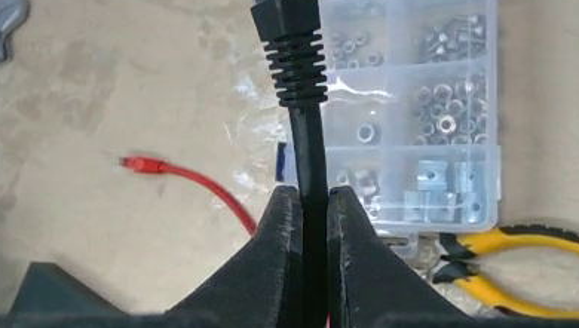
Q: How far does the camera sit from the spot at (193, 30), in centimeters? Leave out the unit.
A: 53.8
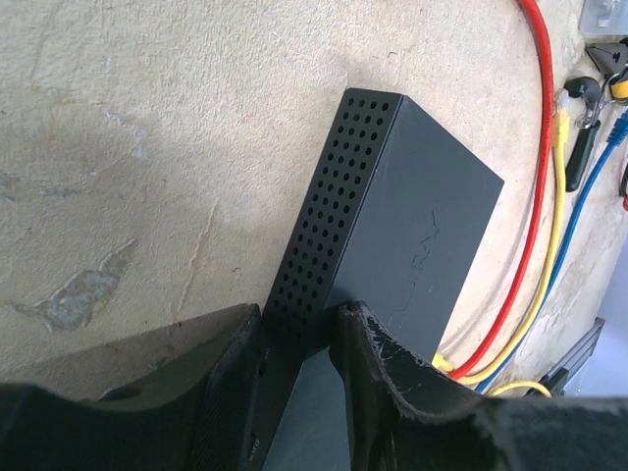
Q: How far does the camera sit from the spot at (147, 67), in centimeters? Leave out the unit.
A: 10.2
